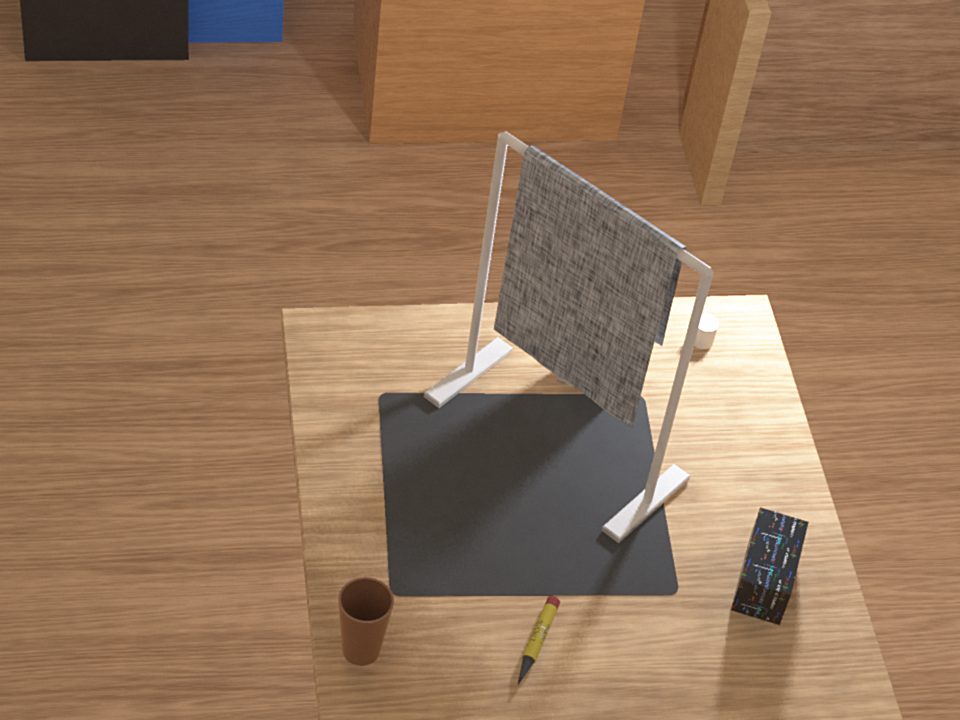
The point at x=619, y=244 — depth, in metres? 2.48
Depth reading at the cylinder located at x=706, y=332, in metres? 2.93
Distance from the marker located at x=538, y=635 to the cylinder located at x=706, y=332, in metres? 0.60
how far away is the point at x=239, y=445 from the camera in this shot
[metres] 3.87
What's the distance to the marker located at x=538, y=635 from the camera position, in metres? 2.56
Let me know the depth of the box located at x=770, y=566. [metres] 2.61
